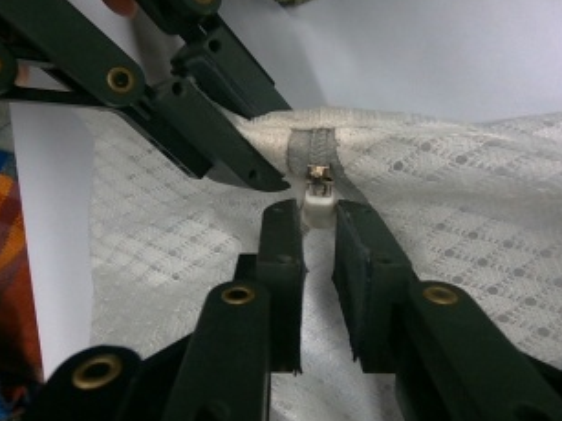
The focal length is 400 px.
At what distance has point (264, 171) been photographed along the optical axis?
0.10 m

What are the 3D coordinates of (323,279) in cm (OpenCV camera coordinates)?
(1.2, 1.9, 11.0)

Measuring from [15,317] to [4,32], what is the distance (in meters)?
0.19

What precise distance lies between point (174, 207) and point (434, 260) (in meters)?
0.09

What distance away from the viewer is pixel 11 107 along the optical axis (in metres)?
0.17

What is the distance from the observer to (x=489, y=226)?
0.367 feet

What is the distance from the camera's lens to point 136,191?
0.15 metres

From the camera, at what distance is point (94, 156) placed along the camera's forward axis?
0.507 ft

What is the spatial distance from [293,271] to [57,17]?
6.4cm

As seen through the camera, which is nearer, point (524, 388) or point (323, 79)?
point (524, 388)

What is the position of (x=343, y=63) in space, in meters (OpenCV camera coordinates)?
(0.022, -0.052, 0.140)

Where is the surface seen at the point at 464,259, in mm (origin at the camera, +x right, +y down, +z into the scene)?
(49, 13, 106)

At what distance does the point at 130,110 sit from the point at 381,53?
0.09 metres

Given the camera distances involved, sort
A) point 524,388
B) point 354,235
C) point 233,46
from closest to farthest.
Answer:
point 524,388 < point 354,235 < point 233,46

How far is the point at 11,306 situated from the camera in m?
0.22

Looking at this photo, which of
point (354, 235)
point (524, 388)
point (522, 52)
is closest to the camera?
point (524, 388)

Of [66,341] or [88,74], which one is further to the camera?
[66,341]

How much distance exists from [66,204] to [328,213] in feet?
0.37

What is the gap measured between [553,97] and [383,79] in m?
0.05

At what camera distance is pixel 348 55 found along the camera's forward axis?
140mm

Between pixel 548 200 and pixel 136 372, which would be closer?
pixel 136 372

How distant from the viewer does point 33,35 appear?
0.244 ft

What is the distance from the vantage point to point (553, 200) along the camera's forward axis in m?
0.11
